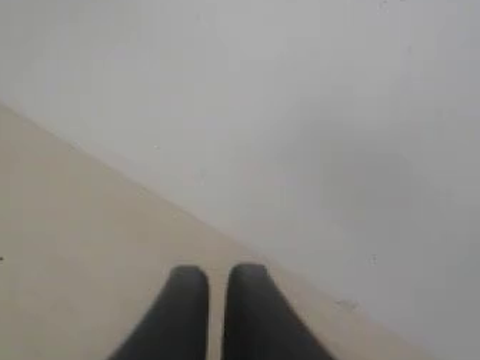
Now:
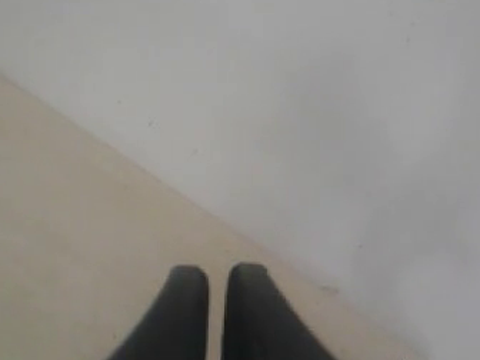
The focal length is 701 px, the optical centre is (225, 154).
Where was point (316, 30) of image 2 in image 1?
[317, 46]
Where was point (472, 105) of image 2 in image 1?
[478, 111]
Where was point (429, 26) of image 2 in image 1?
[429, 35]
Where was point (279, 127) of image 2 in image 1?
[286, 144]
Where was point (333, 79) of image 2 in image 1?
[337, 93]
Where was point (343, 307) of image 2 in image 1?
[362, 322]
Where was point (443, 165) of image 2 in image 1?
[453, 172]
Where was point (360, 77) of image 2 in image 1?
[364, 90]
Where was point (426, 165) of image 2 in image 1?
[436, 173]
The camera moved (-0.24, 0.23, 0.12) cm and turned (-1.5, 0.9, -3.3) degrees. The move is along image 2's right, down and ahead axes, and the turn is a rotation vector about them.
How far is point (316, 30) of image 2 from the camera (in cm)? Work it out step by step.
Same point in image 1: (317, 46)
Lens distortion: small
Corrected for the turn = (317, 46) rotated by (1.5, -0.9, 3.3) degrees = (313, 33)
Disparity in x = 313 - 316 = -3 px, too small to triangulate
Depth ~ 62.1 cm
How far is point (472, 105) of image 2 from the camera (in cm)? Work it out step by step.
Same point in image 1: (478, 111)
Lens distortion: small
Corrected for the turn = (478, 111) rotated by (1.5, -0.9, 3.3) degrees = (469, 107)
Disparity in x = 469 - 472 = -3 px, too small to triangulate
Depth ~ 65.9 cm
